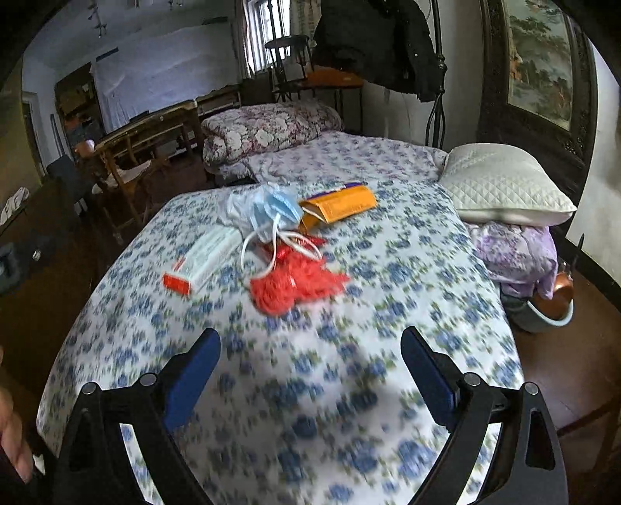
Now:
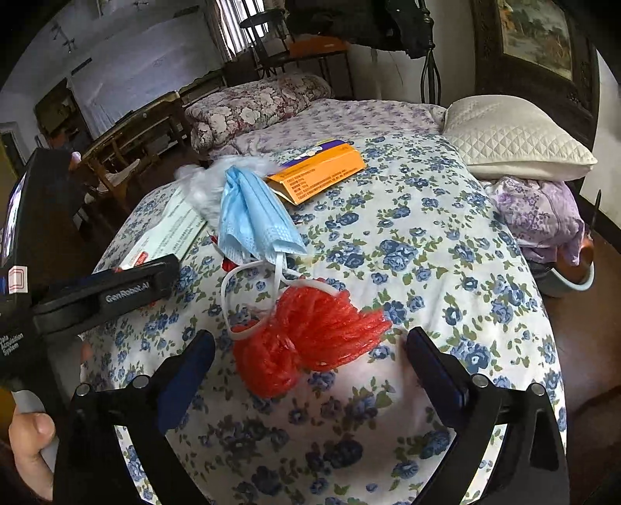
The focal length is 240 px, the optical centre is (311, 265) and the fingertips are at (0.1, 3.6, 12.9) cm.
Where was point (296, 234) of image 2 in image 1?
[324, 252]
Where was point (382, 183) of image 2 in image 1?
[390, 220]
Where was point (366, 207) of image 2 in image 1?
[377, 237]
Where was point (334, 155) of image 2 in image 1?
[354, 193]
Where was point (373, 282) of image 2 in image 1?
[382, 289]
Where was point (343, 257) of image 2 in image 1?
[361, 272]
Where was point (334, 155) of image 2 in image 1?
[353, 193]
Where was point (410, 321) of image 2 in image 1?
[407, 316]
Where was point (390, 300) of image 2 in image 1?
[395, 301]
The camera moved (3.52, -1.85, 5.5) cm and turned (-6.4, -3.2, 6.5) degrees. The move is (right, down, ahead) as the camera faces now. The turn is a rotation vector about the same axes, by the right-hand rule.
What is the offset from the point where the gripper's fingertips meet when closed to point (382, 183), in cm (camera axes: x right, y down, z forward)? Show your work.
Same point in image 1: (390, 220)
Lens distortion: small
Without the rotation = (390, 220) rotated by (6.4, 3.2, -6.5) degrees = (400, 180)
Shift in x = 400 - 382 = 18 px
Pixels from centre = 400 - 311 = 89 px
Depth = (focal length · move right - pixels from centre · move ahead) / shift = (240 · 3.52 - 89 · 5.5) / 18 = (844.8 - 489.5) / 18 = 355.3 / 18 = 19.7 cm
Right of the camera ≈ 6.3 cm
Down from the camera ≈ -7.2 cm
From the fingertips = (right, down, depth) - fingertips = (6.3, -7.2, 19.7) - (0.1, 3.6, 12.9) = (6.2, -10.8, 6.8) cm
Would the fingertips close on that exact spot? no
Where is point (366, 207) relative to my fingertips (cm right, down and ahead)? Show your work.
Same point in image 1: (377, 237)
Lens distortion: small
Without the rotation = (377, 237) rotated by (6.4, 3.2, -6.5) degrees = (388, 200)
Shift in x = 388 - 366 = 22 px
Pixels from centre = 388 - 311 = 77 px
Depth = (focal length · move right - pixels from centre · move ahead) / shift = (240 · 3.52 - 77 · 5.5) / 22 = (844.8 - 423.5) / 22 = 421.3 / 22 = 19.2 cm
Right of the camera ≈ 4.5 cm
Down from the camera ≈ -4.8 cm
From the fingertips = (right, down, depth) - fingertips = (4.5, -4.8, 19.2) - (0.1, 3.6, 12.9) = (4.4, -8.4, 6.3) cm
Would the fingertips close on that exact spot? no
